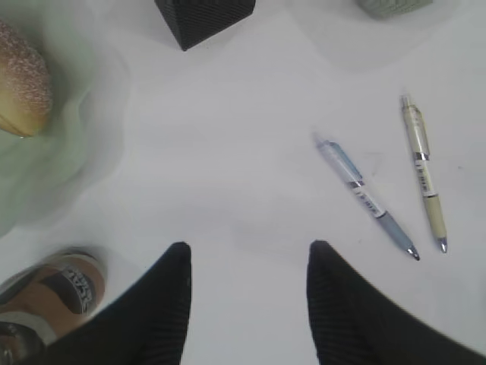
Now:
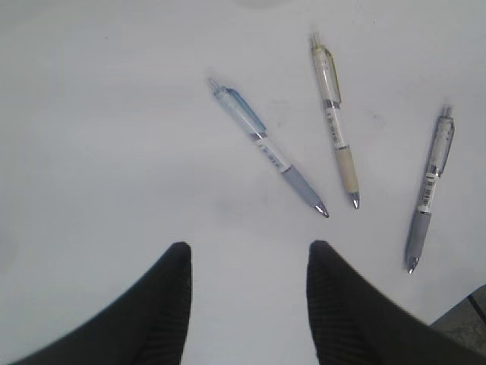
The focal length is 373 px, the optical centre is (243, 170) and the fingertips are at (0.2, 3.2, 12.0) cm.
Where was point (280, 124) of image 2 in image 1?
[374, 173]
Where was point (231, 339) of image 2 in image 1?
out of view
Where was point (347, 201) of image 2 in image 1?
[436, 246]
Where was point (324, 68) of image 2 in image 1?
[415, 125]
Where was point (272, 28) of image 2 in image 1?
[367, 90]
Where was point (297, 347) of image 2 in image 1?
out of view
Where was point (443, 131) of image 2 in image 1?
out of view
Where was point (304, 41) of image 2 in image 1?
[396, 101]
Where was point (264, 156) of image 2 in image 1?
[361, 202]
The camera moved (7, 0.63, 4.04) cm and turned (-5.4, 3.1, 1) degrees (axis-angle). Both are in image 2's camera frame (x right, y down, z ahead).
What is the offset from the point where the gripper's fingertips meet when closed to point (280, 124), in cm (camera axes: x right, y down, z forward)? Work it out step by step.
Match in image 1: (374, 173)
Lens distortion: small
Corrected for the turn = (374, 173) rotated by (5.4, -3.1, -1) degrees = (352, 136)
Shift in x = 352 - 280 = 72 px
Pixels from centre = 352 - 243 = 109 px
Depth = (focal length * move right - pixels from centre * move ahead) / shift = (373 * 7 - 109 * 4.04) / 72 = (2611 - 440.36) / 72 = 2170.64 / 72 = 30.1 cm
Right of the camera = (x - centre x) * depth / focal length = (280 - 243) * 30.1 / 373 = 3.0 cm
Down from the camera = (y - centre y) * depth / focal length = (124 - 170) * 30.1 / 373 = -3.7 cm
Offset = (right, down, depth) - fingertips = (3.0, -3.7, 30.1) - (0.2, 3.2, 12.0) = (2.8, -6.9, 18.1) cm
Would closing now pinch that exact spot? no
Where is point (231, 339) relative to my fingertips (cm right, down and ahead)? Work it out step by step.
Match in image 1: out of view, so can't triangulate
Depth ~ 31.3 cm
Right of the camera = (x - centre x) * depth / focal length = (231 - 243) * 31.3 / 373 = -1.0 cm
Down from the camera = (y - centre y) * depth / focal length = (339 - 170) * 31.3 / 373 = 14.2 cm
Offset = (right, down, depth) - fingertips = (-1.0, 14.2, 31.3) - (0.2, 3.2, 12.0) = (-1.2, 11.0, 19.3) cm
Would closing now pinch that exact spot? no
